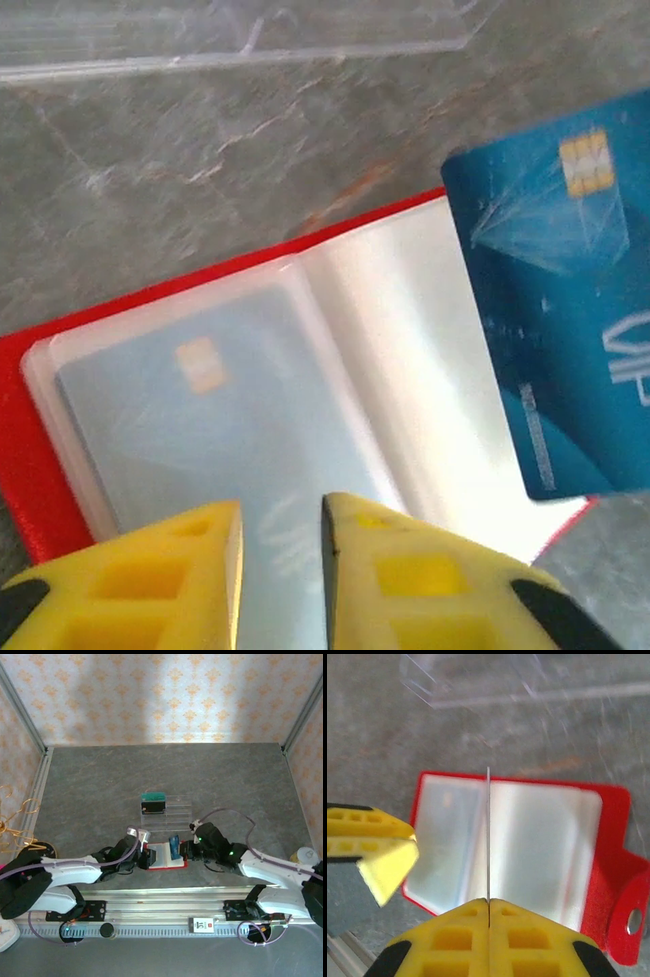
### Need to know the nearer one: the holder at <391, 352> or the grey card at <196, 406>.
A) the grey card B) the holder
A

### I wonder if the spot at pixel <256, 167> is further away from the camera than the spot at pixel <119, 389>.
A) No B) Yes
B

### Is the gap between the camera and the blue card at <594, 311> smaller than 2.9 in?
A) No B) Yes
A

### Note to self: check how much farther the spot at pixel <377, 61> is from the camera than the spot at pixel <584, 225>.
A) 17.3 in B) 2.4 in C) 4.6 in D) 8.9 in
B

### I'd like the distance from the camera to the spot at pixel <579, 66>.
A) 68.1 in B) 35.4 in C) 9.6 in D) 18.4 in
C

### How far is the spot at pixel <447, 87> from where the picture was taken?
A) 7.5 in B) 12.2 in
A

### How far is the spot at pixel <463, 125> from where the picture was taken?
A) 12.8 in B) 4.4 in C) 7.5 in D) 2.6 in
C

